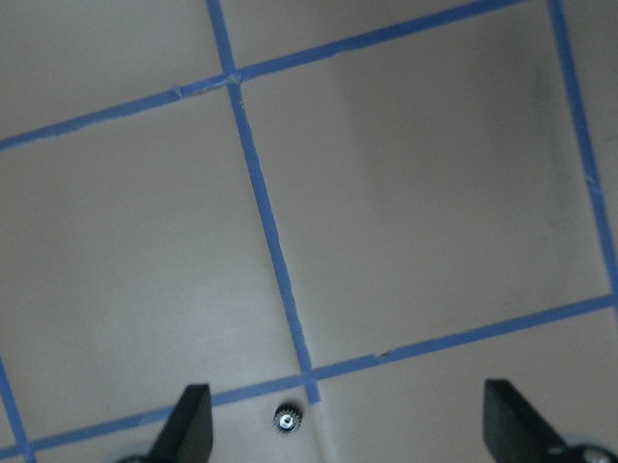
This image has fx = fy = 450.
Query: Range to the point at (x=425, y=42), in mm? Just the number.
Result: 330
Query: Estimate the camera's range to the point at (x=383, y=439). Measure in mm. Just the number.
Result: 361
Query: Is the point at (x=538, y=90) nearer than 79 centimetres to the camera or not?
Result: yes
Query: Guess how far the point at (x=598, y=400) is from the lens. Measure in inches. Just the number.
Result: 14.0
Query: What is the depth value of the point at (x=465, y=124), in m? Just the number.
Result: 0.336
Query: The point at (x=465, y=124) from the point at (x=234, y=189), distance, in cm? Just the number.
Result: 18.2
